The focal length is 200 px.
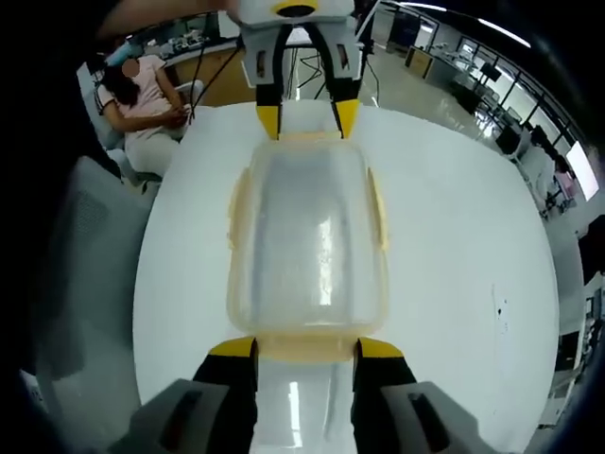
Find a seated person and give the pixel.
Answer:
(142, 90)

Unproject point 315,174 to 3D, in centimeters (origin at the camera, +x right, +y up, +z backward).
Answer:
(1.2, 7.2, -20.1)

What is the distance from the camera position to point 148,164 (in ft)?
2.039

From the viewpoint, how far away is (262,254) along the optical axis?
0.576 ft

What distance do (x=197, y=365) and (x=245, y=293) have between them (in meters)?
0.125

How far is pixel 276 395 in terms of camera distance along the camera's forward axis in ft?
0.559

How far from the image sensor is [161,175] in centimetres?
61.8

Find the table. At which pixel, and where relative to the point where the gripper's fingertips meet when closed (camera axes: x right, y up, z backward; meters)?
[454,247], offset (0.229, 0.048, -0.124)

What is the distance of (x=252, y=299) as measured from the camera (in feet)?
0.526

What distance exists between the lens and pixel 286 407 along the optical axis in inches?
6.50

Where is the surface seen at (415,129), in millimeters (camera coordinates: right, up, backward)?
(273, 278, -371)

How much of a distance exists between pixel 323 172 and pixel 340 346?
0.166 m

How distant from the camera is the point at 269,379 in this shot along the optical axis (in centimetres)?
17.8

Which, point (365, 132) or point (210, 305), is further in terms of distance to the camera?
point (365, 132)

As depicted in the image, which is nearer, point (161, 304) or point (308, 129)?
point (161, 304)

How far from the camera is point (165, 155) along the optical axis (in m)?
0.590

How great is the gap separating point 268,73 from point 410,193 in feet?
0.880

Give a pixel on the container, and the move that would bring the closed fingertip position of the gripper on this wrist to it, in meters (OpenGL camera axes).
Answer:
(308, 236), offset (-0.007, 0.061, -0.051)

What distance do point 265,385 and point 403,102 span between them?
2.925 metres

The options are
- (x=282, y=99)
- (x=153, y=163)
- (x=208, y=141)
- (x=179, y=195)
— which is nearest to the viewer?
(x=282, y=99)
